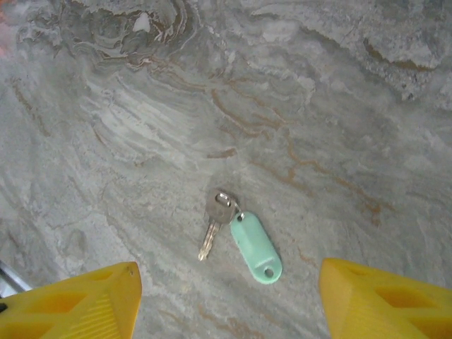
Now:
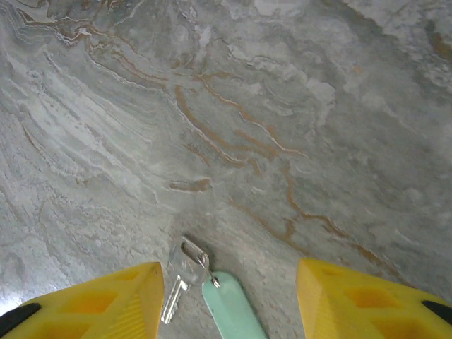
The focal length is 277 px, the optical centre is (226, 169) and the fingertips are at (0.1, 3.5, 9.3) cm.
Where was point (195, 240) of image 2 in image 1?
[225, 192]
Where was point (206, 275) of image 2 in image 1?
[233, 216]
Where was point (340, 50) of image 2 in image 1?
[316, 58]
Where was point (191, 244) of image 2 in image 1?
[222, 196]
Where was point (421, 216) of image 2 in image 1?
[372, 152]
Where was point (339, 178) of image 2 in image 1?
[321, 135]
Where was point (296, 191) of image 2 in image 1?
[294, 147]
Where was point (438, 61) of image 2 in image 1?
[372, 59]
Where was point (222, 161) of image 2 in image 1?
[244, 134]
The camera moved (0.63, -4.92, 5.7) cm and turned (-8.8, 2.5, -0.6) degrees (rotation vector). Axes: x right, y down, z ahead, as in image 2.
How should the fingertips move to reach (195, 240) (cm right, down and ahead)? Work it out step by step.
Same point in image 1: (225, 192)
Lens distortion: small
With the camera's turn undone = (225, 192) rotated by (8.8, -2.5, 0.6) degrees = (213, 149)
Parallax in y = 149 - 240 = -91 px
Pixels from centre = 149 - 169 = -20 px
Depth = (focal length * move down - pixels from centre * move ahead) / parallax = (277 * (-4.92) - (-20) * 5.7) / (-91) = (-1362.84 - (-114)) / (-91) = -1248.84 / (-91) = 13.7 cm
Right of the camera = (x - centre x) * depth / focal length = (195 - 226) * 13.7 / 277 = -1.5 cm
Down from the camera = (y - centre y) * depth / focal length = (240 - 169) * 13.7 / 277 = 3.5 cm
Offset = (right, down, depth) - fingertips = (-1.5, 3.5, 13.7) - (0.1, 3.5, 9.3) = (-1.6, 0.0, 4.4) cm
If I closed now, would that point be between the fingertips? no
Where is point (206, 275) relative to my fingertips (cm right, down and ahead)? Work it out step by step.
Same point in image 1: (233, 216)
Lens distortion: small
With the camera's turn undone = (233, 216) rotated by (8.8, -2.5, 0.6) degrees = (221, 173)
Parallax in y = 173 - 275 = -102 px
Pixels from centre = 173 - 169 = 4 px
Depth = (focal length * move down - pixels from centre * move ahead) / parallax = (277 * (-4.92) - 4 * 5.7) / (-102) = (-1362.84 - 22.8) / (-102) = -1385.64 / (-102) = 13.6 cm
Right of the camera = (x - centre x) * depth / focal length = (206 - 226) * 13.6 / 277 = -1.0 cm
Down from the camera = (y - centre y) * depth / focal length = (275 - 169) * 13.6 / 277 = 5.2 cm
Offset = (right, down, depth) - fingertips = (-1.0, 5.2, 13.6) - (0.1, 3.5, 9.3) = (-1.1, 1.7, 4.3) cm
If I closed now, would that point be between the fingertips? no
